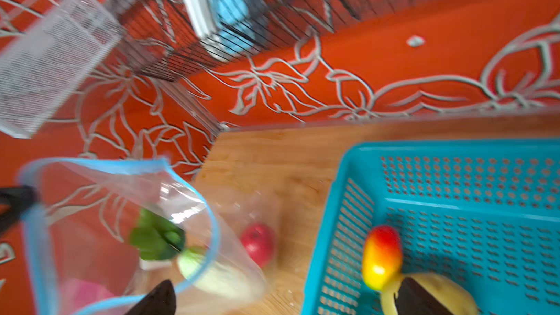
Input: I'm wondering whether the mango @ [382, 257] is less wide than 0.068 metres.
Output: Yes.
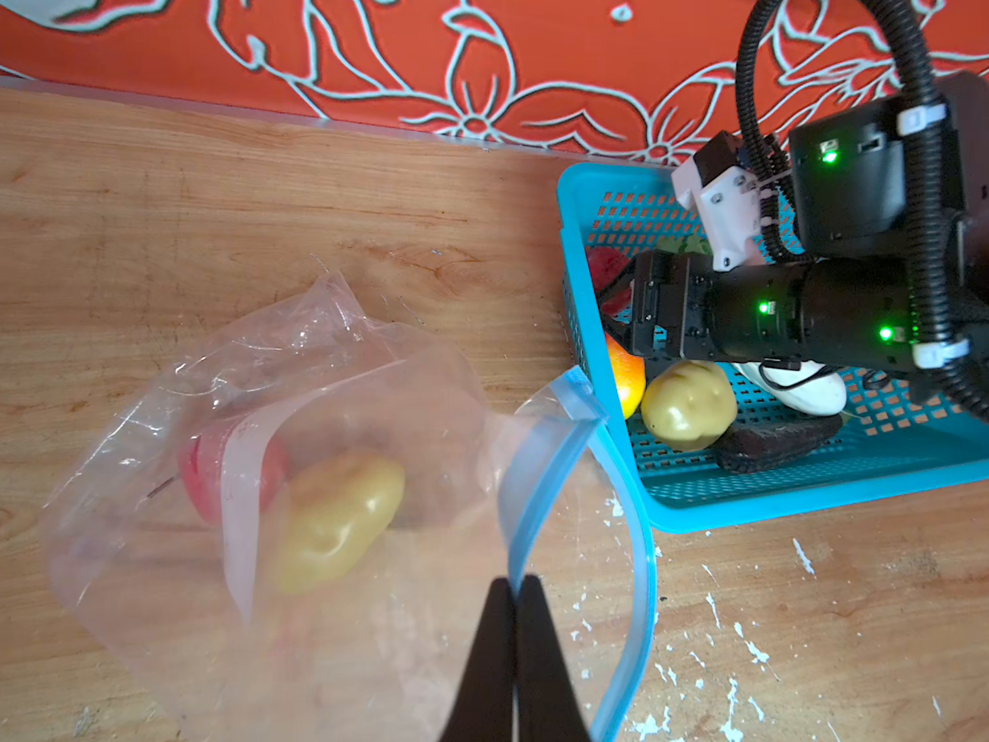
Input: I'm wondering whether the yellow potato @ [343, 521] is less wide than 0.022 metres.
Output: No.
